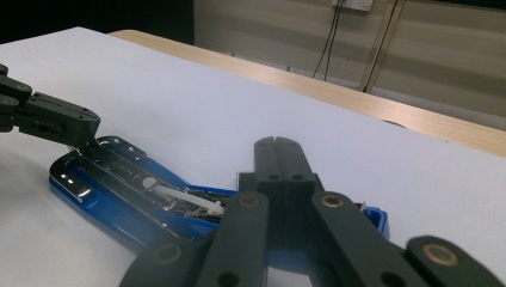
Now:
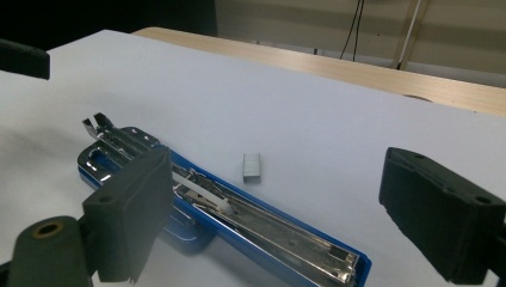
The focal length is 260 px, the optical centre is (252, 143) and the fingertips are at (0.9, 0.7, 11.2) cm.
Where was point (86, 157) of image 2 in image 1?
[61, 168]
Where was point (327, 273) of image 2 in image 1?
out of view
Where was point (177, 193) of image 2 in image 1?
[173, 212]
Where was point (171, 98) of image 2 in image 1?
[156, 107]
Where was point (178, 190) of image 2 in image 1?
[174, 209]
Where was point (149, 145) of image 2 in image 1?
[135, 158]
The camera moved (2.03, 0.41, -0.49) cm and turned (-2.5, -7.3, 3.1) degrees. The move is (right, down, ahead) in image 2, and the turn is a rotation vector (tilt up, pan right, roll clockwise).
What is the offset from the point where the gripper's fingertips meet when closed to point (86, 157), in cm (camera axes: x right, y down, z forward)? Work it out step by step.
In image 1: (61, 168)
Lens distortion: small
Without the rotation = (61, 168) rotated by (2.5, 7.3, -3.1) degrees = (110, 164)
Parallax in x = 110 - 86 = 24 px
Pixels from centre = 110 - 252 = -142 px
Depth = (focal length · move right - pixels from centre · move ahead) / parallax = (260 · 2.03 - (-142) · (-0.49)) / 24 = (527.8 - 69.58) / 24 = 458.22 / 24 = 19.1 cm
Right of the camera = (x - centre x) · depth / focal length = (86 - 252) · 19.1 / 260 = -12.2 cm
Down from the camera = (y - centre y) · depth / focal length = (157 - 143) · 19.1 / 260 = 1.0 cm
Offset = (right, down, depth) - fingertips = (-12.2, 1.0, 19.1) - (0.9, 0.7, 11.2) = (-13.1, 0.3, 7.9) cm
Is that point where the fingertips would close? no
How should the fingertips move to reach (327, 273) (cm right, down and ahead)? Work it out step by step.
In image 1: out of view, so can't triangulate
Depth ≈ 10.3 cm
Right of the camera = (x - centre x) · depth / focal length = (327 - 252) · 10.3 / 260 = 3.0 cm
Down from the camera = (y - centre y) · depth / focal length = (273 - 143) · 10.3 / 260 = 5.2 cm
Offset = (right, down, depth) - fingertips = (3.0, 5.2, 10.3) - (0.9, 0.7, 11.2) = (2.1, 4.5, -0.9) cm
Is that point where the fingertips would close? no
